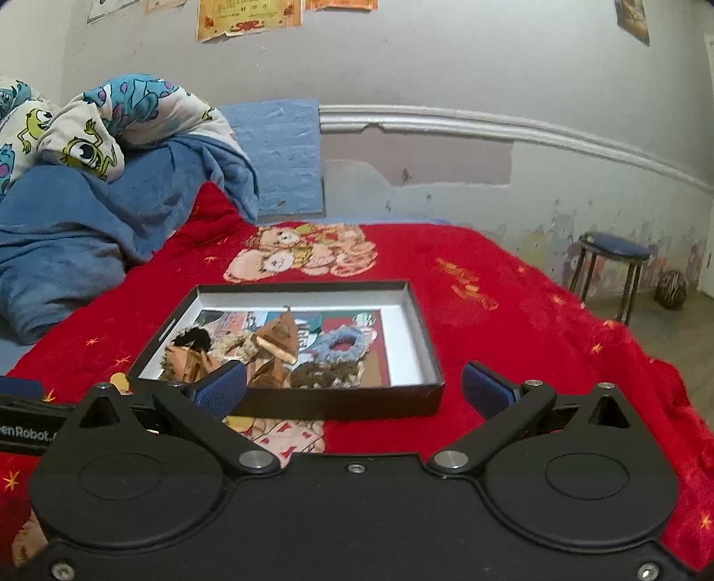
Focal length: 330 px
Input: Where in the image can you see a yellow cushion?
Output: I can't answer that: there isn't a yellow cushion in the photo.
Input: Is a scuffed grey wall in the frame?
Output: yep
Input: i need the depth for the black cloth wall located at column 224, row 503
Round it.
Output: I can't answer that: there isn't a black cloth wall in the photo.
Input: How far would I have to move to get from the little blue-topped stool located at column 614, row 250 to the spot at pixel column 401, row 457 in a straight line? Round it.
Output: 120cm
